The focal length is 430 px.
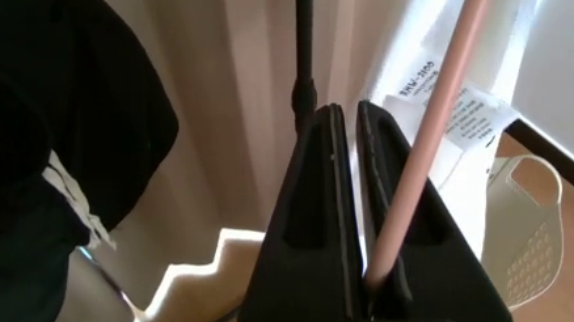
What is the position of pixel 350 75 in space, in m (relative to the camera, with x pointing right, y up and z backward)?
(0.145, 0.196, -0.951)

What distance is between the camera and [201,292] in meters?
1.222

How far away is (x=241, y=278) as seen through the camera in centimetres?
123.3

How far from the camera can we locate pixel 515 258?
1108mm

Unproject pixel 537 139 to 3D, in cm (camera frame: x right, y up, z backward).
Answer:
(86.6, 7.5, -140.3)

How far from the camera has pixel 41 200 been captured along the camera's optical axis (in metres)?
0.395

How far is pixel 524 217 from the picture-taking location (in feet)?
3.445

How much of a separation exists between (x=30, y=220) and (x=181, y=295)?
887 mm

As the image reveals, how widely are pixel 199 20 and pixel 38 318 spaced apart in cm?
43.2

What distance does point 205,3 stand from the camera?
0.619 m

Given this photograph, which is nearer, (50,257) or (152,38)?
(50,257)

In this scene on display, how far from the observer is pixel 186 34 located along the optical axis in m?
0.644

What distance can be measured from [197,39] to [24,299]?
41.1cm

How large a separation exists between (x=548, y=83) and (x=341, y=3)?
2.878ft

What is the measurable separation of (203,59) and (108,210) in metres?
0.277

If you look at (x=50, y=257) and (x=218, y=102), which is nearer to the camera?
(x=50, y=257)

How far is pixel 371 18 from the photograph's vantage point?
0.846 m

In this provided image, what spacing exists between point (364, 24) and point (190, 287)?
852mm

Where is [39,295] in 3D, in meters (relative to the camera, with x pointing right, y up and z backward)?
(-0.250, -0.136, -0.457)

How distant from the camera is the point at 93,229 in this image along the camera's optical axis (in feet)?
1.569
